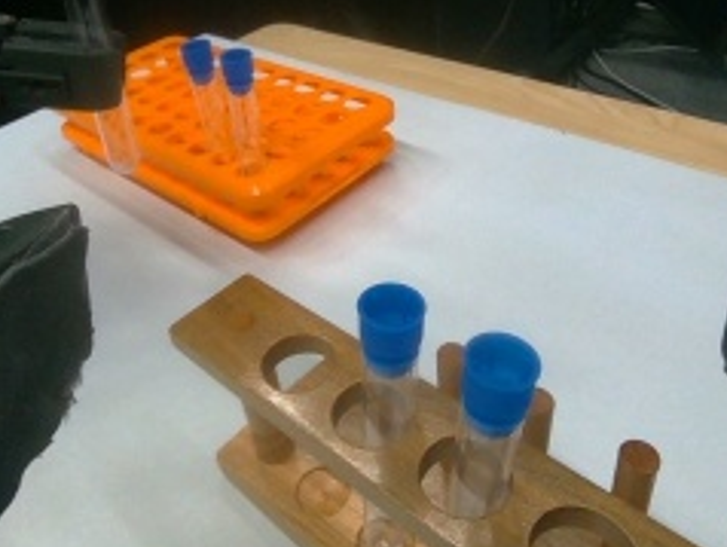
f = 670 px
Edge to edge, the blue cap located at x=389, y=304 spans 1.4 cm.
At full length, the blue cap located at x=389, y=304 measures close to 2.2 cm.
